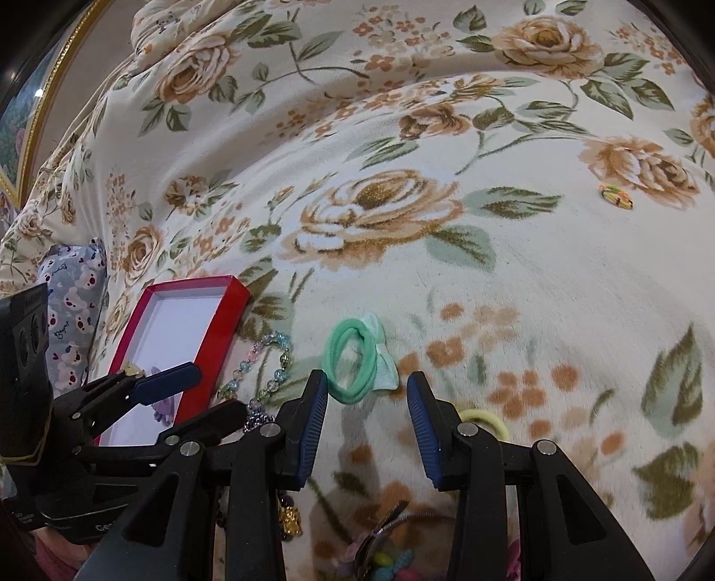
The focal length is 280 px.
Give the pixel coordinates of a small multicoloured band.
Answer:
(616, 196)

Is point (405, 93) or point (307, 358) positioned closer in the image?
point (307, 358)

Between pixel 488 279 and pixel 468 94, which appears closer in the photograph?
pixel 488 279

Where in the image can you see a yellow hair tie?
[487, 419]

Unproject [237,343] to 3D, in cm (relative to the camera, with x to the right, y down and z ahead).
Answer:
(-10.8, 3.1, 21.8)

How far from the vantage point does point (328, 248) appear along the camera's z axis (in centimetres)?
21.7

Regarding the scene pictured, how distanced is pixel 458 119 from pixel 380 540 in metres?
0.372

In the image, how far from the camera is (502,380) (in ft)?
0.383

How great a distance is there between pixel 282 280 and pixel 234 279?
0.045 meters

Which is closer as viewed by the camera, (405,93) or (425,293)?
(425,293)

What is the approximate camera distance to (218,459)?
0.067 metres

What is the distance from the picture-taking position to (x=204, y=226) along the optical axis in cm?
38.2

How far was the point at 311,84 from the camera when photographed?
0.307 m

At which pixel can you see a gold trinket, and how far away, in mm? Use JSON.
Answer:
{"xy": [291, 520], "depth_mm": 115}

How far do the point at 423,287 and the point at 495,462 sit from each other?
4.54 inches

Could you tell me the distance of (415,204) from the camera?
201 mm

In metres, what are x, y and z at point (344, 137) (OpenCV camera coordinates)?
(-0.024, -0.219, 0.309)

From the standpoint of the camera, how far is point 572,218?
0.138m

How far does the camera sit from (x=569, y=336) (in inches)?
4.33

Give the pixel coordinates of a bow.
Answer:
(357, 362)

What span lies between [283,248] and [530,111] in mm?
319
